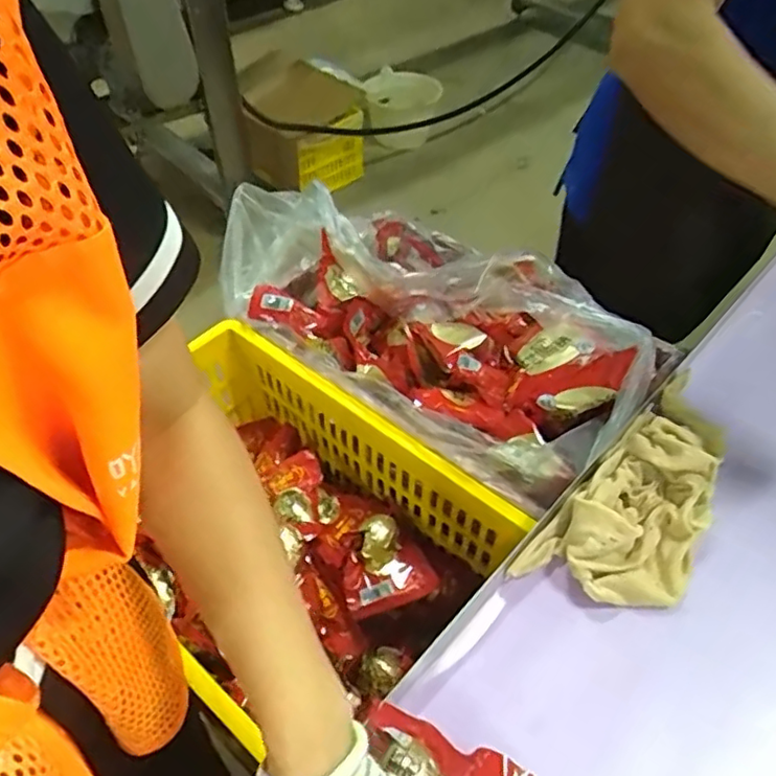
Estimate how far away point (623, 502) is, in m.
0.551
